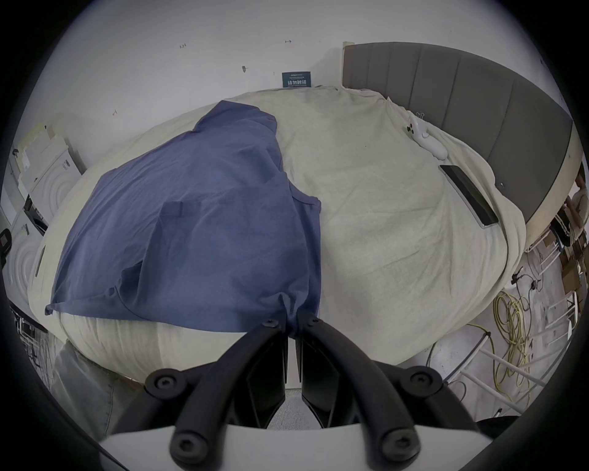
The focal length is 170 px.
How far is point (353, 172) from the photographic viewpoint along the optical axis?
0.737 feet

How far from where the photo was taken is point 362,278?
0.14 meters

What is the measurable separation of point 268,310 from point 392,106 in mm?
632

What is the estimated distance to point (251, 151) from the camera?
249 millimetres

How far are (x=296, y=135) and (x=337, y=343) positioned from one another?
330 millimetres

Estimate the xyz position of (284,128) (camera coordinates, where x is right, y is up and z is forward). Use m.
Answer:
(-0.022, 0.226, 0.321)

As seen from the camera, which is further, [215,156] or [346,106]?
[346,106]

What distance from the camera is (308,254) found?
0.491 feet

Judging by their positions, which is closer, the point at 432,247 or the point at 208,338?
the point at 208,338

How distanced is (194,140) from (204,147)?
0.07m

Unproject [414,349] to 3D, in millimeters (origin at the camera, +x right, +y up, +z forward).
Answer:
(101, -96, 104)

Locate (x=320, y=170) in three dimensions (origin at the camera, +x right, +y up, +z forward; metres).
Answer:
(0.036, 0.091, 0.230)

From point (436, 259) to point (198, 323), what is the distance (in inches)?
9.53

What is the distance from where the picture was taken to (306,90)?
2.118 feet

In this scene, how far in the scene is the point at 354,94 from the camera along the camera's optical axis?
1.688 ft

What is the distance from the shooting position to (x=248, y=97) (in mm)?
645

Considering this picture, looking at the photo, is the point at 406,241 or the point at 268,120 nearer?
the point at 406,241

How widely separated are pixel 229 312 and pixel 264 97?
2.625 ft

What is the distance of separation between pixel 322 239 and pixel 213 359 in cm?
14.9

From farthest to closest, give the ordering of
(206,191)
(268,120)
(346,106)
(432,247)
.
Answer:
(346,106) → (268,120) → (206,191) → (432,247)

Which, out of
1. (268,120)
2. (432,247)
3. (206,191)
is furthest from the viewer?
(268,120)

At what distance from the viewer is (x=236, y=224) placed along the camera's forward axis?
0.17 meters

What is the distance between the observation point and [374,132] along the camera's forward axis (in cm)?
30.1
